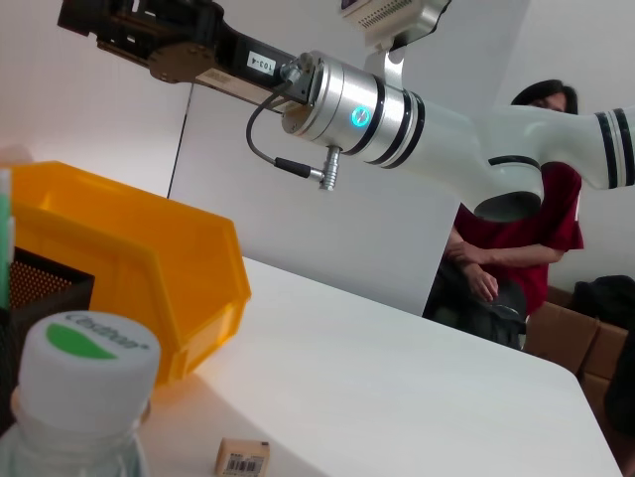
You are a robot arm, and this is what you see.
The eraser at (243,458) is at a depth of 39.3 cm.
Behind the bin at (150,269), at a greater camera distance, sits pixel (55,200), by 15.3 cm.
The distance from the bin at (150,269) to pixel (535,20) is 260.5 cm.
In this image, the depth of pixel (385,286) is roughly 86.4 cm.
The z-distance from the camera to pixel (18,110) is 53.3 cm.
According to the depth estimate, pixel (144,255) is 41.1 cm from the camera.
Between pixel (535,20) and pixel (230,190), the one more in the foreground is pixel (230,190).
